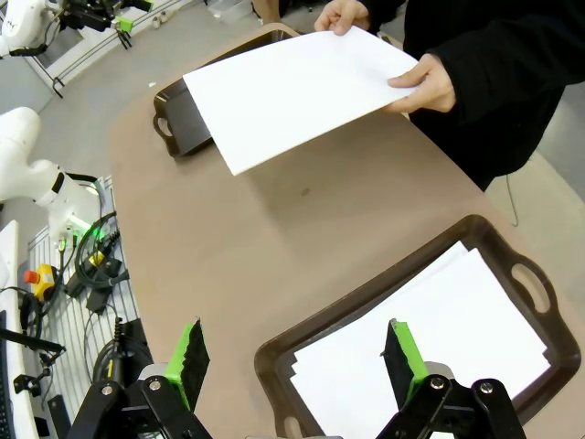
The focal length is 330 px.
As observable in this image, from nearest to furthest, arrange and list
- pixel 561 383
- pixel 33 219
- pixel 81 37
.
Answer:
pixel 561 383
pixel 33 219
pixel 81 37

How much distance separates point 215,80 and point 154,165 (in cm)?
32.5

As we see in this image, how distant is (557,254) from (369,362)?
1.316 metres

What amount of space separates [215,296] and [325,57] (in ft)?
1.314

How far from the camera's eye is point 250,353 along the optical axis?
0.451 meters

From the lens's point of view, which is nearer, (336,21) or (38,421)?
(336,21)

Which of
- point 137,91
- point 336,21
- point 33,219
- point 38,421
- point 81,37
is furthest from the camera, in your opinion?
point 81,37

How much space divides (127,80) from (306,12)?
1.839 m

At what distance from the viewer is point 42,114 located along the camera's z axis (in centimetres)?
318.6

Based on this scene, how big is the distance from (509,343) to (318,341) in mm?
268

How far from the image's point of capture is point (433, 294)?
422 millimetres

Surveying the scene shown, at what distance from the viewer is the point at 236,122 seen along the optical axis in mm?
378

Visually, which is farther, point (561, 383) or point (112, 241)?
point (112, 241)

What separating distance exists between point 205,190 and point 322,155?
0.228 m

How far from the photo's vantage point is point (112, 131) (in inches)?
31.51

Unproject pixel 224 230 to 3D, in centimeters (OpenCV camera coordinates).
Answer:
(-12.0, 0.2, 55.7)

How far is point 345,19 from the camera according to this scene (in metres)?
0.454

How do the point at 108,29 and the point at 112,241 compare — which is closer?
the point at 112,241

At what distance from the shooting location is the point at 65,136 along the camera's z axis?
265.7 centimetres

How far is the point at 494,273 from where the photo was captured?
411mm

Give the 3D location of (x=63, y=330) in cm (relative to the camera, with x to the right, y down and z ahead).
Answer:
(-63.1, 27.7, 71.7)

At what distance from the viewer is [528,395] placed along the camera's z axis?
12.64 inches

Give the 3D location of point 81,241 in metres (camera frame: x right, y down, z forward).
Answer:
(-0.585, 0.036, 0.780)
